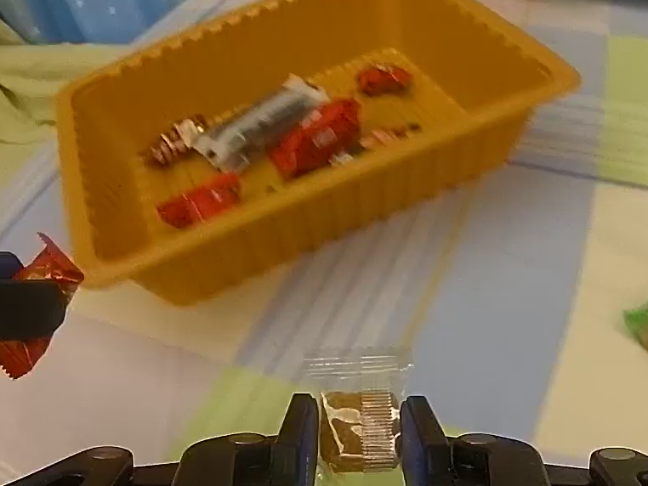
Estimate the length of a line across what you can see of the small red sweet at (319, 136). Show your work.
Actual size ≈ 6.1 cm
Opposite edges: (276, 166), (359, 111)
Size in pixels = √((359 - 276)² + (166 - 111)²) = 100 px
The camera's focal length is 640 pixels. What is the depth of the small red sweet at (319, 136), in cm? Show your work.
Depth = focal length · actual size / size in pixels = 640 · 6.1 / 100 = 39.0 cm
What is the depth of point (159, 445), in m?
0.276
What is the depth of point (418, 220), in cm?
35.0
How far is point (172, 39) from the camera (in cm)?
40.8
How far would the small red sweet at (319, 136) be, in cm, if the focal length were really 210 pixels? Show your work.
Depth = focal length · actual size / size in pixels = 210 · 6.1 / 100 = 12.8 cm
